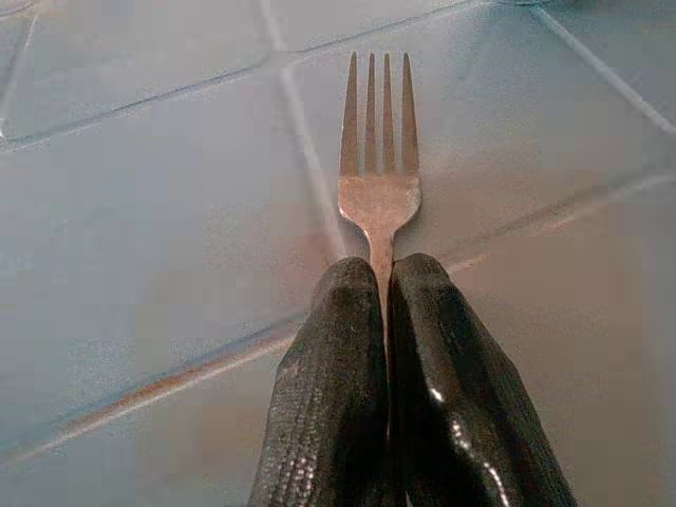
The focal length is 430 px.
Prompt: Depth estimate for the silver metal fork located at [379, 196], please. Measure in cm.
Response: I'd say 12.3 cm.

Prompt: What depth does the camera see the spot at [363, 105] at (cm)?
Response: It's 14.6 cm away.

Prompt: How far is the spot at [88, 318] from where the picture was taken (cm)?
Response: Estimated at 10.8 cm.

Prompt: I'd like the distance from the camera to the spot at [257, 290]. Measure in cm.
Response: The spot at [257, 290] sits about 10.9 cm away.

Prompt: Which sits in front relative to the camera, the spot at [21, 230] or the spot at [317, 380]?
Response: Going with the spot at [317, 380].

Prompt: how about the spot at [606, 83], is it farther than 7.6 cm from the camera
True or false?
Response: True

Prompt: Could you work out the distance between the spot at [194, 121] and the silver metal fork located at [379, 196] (cm)?
Response: roughly 7.4 cm

